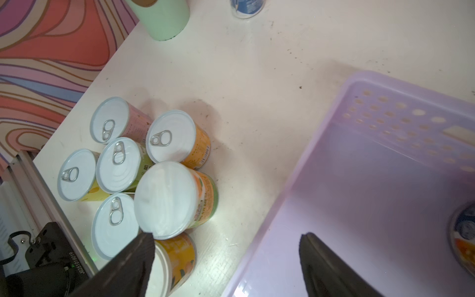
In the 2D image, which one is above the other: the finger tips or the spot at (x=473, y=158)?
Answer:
The spot at (x=473, y=158) appears above the finger tips in the 2D image.
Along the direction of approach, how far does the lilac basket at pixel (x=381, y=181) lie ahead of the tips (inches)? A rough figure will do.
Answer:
About 4 in.
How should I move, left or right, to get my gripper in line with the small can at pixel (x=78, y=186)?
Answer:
I'm going with left.
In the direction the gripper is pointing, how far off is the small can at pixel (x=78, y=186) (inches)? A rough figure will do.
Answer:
I'd say 5 in.
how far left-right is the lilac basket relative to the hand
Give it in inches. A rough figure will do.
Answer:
It comes to 7 in right.
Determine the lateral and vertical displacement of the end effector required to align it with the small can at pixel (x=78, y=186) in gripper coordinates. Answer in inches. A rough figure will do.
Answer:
It's 9 in left and 3 in down.
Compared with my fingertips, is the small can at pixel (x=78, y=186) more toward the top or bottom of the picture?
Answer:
The small can at pixel (x=78, y=186) is closer to the top edge than the fingertips.
